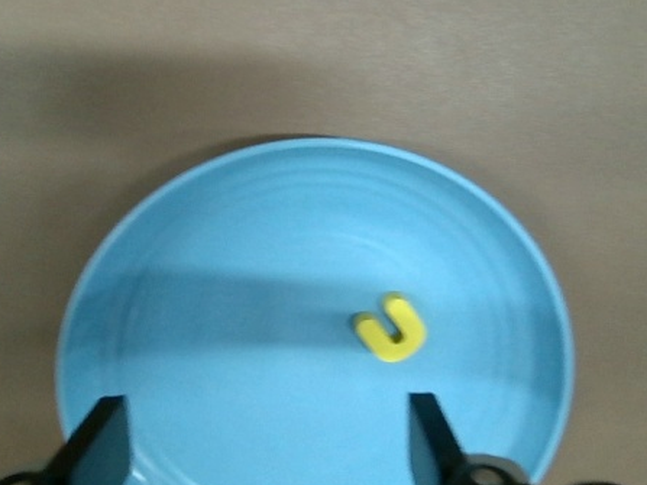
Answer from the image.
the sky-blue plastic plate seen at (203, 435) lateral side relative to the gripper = left
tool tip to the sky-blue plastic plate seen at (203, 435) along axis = 7 centimetres
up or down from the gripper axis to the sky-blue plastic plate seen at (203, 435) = down
